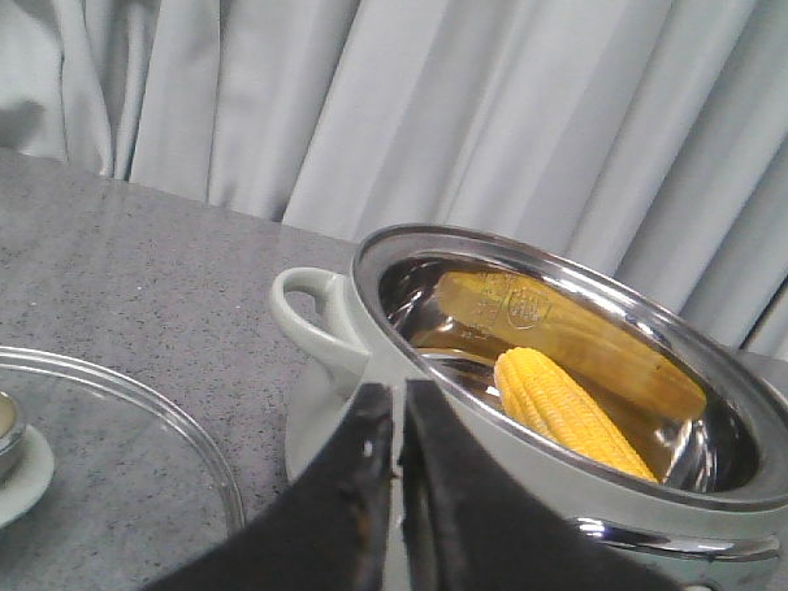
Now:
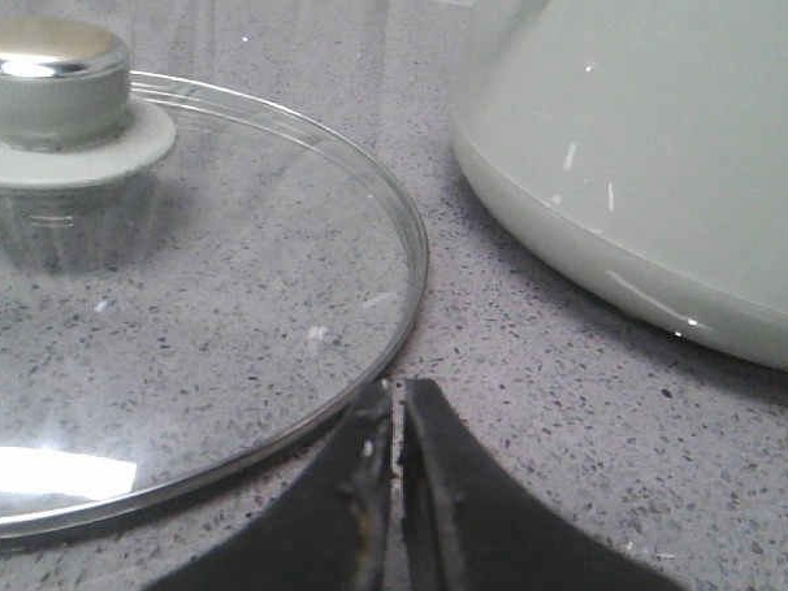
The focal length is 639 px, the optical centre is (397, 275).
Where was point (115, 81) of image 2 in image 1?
[11, 449]
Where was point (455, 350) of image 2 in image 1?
out of view
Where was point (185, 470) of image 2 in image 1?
out of view
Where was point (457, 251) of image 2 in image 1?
hidden
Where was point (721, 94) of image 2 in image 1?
hidden
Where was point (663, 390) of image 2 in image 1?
out of view
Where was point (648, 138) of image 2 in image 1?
hidden
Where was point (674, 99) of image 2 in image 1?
hidden
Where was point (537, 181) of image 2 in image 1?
hidden
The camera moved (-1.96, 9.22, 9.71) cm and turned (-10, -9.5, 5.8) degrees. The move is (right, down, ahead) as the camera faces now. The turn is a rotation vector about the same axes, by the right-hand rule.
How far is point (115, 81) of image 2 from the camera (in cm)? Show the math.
Match in image 1: (11, 449)
Lens distortion: small
Corrected for the turn = (11, 449) rotated by (10, 9.5, -5.8) degrees = (165, 354)
Shift in y = 354 − 81 = 273 px
Pixels from centre = 354 − 275 = 79 px
Depth = (focal length × move down − pixels from centre × move ahead) ÷ shift = (639 × 9.22 − 79 × 9.71) ÷ 273 = (5891.58 − 767.09) ÷ 273 = 5124.49 ÷ 273 = 18.8 cm
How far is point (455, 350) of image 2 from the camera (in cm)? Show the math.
Match in image 1: out of view, so can't triangulate
Depth ≈ 20.6 cm
